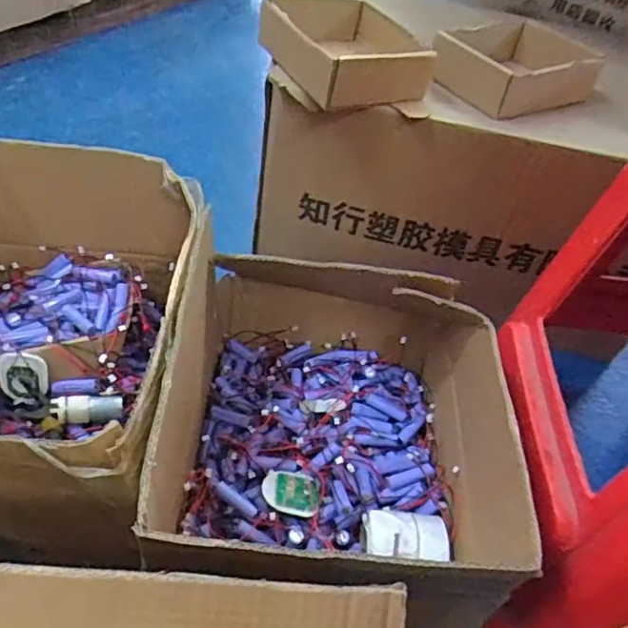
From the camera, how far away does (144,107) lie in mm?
1189

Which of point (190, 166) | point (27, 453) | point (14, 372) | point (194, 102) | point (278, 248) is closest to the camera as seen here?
point (27, 453)

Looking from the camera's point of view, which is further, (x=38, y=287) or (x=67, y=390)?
(x=38, y=287)

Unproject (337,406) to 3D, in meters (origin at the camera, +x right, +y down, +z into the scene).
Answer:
(0.028, 0.108, 0.671)

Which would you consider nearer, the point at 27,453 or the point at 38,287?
the point at 27,453

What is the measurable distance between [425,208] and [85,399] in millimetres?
445

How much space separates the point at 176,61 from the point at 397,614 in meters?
1.331

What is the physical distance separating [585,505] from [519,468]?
0.284ft

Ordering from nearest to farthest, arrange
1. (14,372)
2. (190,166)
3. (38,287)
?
1. (14,372)
2. (38,287)
3. (190,166)

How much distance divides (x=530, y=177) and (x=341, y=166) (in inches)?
8.46

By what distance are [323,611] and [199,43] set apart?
1.416 meters

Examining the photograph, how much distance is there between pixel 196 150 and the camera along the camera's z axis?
1.103 m

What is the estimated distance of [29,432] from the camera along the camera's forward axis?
0.562 metres

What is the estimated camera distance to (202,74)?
1340 millimetres

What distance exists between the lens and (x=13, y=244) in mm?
696

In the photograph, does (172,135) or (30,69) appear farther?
(30,69)

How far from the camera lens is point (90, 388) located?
1.970 feet

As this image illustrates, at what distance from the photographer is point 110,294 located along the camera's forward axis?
67.0 cm

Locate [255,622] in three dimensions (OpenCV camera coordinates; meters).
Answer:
(-0.031, 0.165, 0.308)

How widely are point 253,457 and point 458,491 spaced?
214 millimetres

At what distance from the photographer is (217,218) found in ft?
3.226

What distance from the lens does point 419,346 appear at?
0.739 m

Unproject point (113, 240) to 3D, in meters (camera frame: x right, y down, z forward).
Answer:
(-0.242, -0.089, 0.694)
